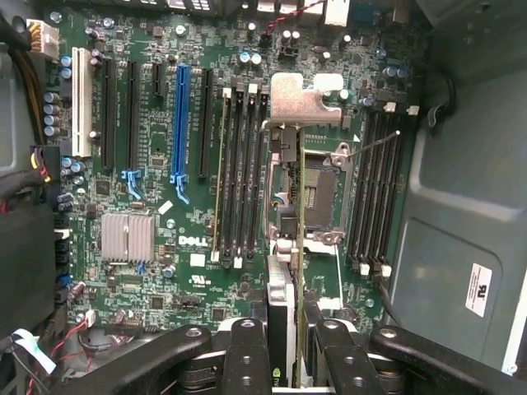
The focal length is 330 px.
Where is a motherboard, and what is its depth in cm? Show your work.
Pixel: (194, 184)
Edges: (62, 167), (408, 169)
Span in the image = sqrt((408 - 62)**2 + (169 - 167)**2) = 346 px
True span ~ 30.5 cm
Depth = focal length * true span / span in the image = 330 * 30.5 / 346 = 29.1 cm
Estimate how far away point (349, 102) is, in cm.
28.2
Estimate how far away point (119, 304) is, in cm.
30.5
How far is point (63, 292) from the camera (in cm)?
29.3
